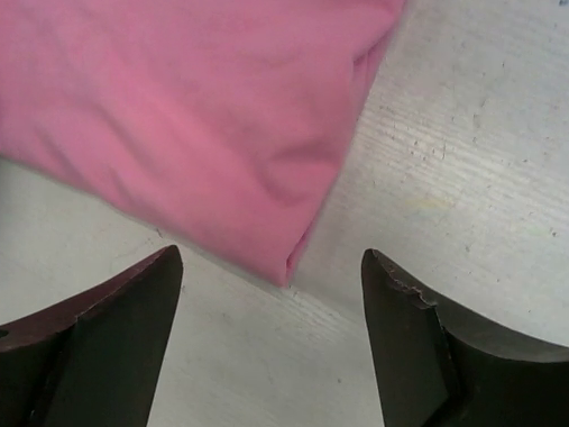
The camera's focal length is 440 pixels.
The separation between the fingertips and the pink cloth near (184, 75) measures 0.133 m.
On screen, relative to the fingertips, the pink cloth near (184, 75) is higher.
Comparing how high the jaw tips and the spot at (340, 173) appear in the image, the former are lower.
